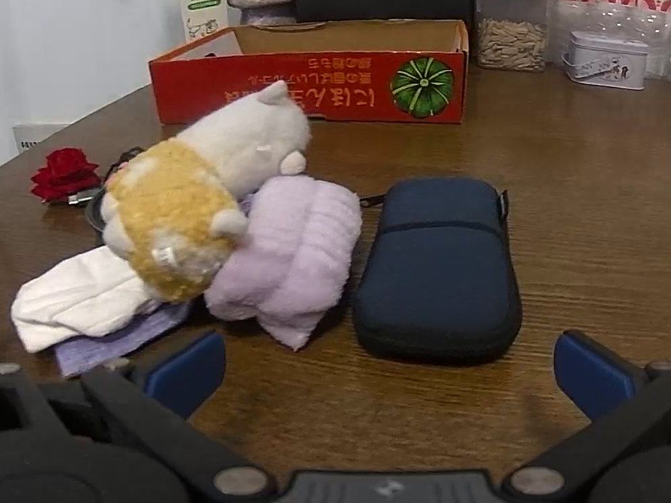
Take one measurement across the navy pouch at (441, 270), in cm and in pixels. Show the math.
Actual size ~ 7.0 cm
Endpoints: (363, 270), (515, 270)
Size in pixels = 515 - 363 = 152 px
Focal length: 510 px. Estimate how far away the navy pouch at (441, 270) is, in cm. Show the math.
Depth = focal length * actual size / size in pixels = 510 * 7.0 / 152 = 23.5 cm
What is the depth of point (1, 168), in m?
0.431
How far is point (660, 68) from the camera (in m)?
0.667
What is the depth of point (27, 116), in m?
1.089
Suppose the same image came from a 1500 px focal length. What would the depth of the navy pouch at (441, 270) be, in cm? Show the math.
Depth = focal length * actual size / size in pixels = 1500 * 7.0 / 152 = 69.1 cm
